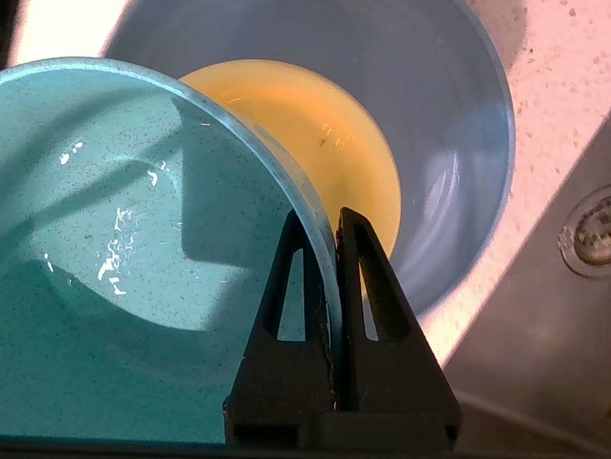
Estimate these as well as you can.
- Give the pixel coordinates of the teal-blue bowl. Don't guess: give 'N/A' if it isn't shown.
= (65, 255)
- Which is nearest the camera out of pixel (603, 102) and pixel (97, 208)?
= pixel (97, 208)
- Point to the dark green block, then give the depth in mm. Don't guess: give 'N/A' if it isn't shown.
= N/A
